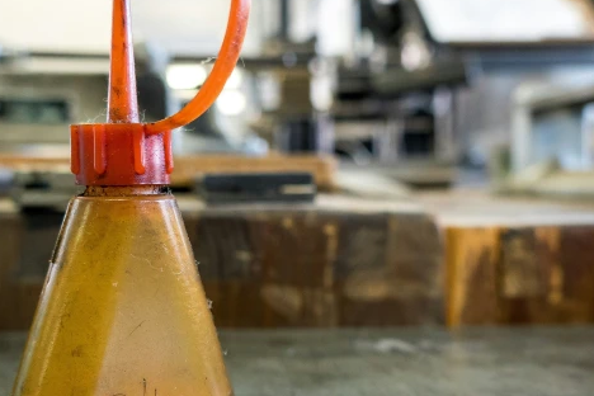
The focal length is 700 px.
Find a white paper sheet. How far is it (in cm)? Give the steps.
Pixel: (499, 12)
Edge pixels: (419, 5), (583, 17)
Apparent span = √((583 - 419)² + (17 - 5)²) = 164 px
Real span ≈ 27.7 cm
Depth = focal length · real span / apparent span = 700 · 27.7 / 164 = 118.2 cm
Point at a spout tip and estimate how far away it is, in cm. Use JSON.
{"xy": [122, 57], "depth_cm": 22.3}
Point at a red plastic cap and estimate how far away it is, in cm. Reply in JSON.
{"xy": [121, 127], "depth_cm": 21.5}
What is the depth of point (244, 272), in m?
0.401
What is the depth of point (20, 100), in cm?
64.4
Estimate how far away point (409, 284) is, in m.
0.407
